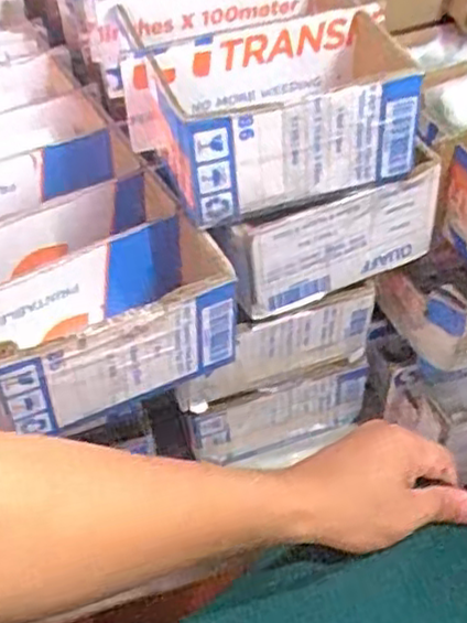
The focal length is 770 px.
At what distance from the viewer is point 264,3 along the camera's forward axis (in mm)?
591

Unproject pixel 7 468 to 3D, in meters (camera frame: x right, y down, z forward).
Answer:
(-0.099, 0.069, 0.336)

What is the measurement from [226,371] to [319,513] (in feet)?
0.545

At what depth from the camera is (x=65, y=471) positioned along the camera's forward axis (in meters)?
0.353

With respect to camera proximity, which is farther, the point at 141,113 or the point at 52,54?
the point at 52,54

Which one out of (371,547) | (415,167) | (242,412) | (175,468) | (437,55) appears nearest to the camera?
(175,468)

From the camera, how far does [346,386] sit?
63.2 cm

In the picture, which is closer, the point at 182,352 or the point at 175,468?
the point at 175,468

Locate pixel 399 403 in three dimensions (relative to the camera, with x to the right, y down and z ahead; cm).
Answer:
(13.9, 7.7, 63.3)

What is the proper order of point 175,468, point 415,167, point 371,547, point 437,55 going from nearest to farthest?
point 175,468 → point 371,547 → point 415,167 → point 437,55

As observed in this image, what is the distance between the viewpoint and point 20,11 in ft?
2.411

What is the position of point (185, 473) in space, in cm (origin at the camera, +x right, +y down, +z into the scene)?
(-2.5, 8.6, 40.1)

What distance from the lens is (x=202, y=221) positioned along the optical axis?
1.582ft

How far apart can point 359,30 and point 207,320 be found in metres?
0.237

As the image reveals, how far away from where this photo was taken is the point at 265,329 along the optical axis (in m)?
0.556

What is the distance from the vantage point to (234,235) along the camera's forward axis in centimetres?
49.7

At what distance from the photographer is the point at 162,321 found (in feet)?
1.461

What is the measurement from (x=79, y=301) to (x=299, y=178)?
158 millimetres

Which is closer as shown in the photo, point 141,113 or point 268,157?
point 268,157

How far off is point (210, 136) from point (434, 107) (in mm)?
238

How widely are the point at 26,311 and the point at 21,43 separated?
280mm

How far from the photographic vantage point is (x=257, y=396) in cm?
60.3

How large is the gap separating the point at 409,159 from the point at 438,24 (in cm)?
22.1
